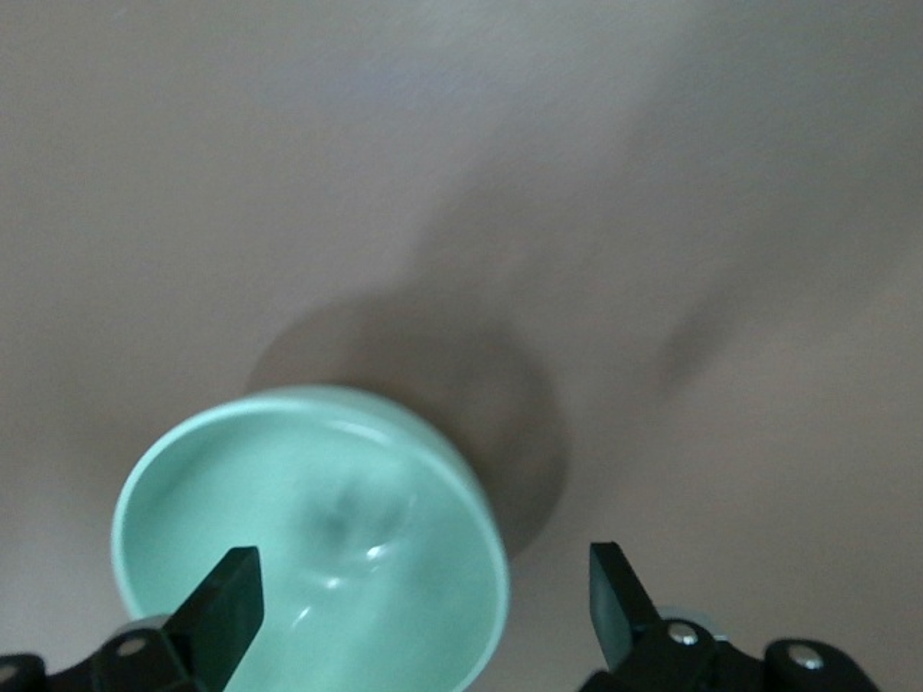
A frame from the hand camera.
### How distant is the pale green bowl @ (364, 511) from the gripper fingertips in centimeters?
6.5

